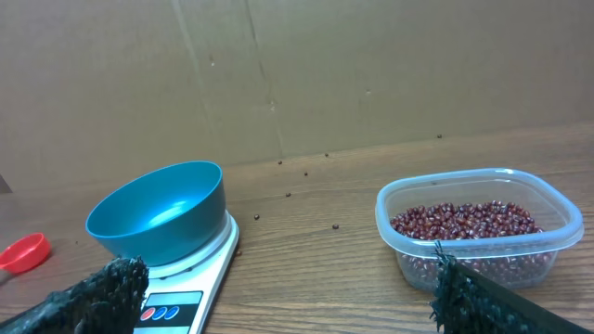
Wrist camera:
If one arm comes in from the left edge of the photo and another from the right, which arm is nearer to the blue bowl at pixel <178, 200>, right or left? Left.
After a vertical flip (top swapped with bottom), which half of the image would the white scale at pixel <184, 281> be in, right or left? Left.
